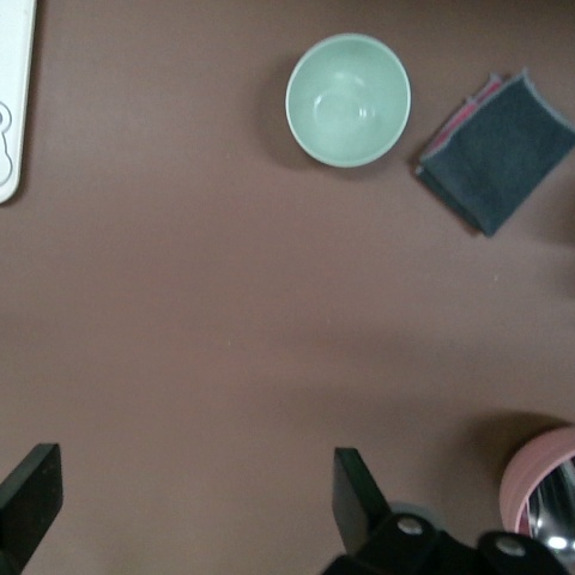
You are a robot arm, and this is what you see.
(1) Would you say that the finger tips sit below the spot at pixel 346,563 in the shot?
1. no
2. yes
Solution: 1. no
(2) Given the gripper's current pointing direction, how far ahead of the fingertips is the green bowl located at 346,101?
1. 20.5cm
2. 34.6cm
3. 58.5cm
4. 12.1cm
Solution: 2. 34.6cm
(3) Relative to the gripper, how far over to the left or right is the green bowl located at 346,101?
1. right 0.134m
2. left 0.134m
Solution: 1. right 0.134m
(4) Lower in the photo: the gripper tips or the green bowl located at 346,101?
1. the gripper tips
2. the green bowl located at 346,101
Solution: 1. the gripper tips
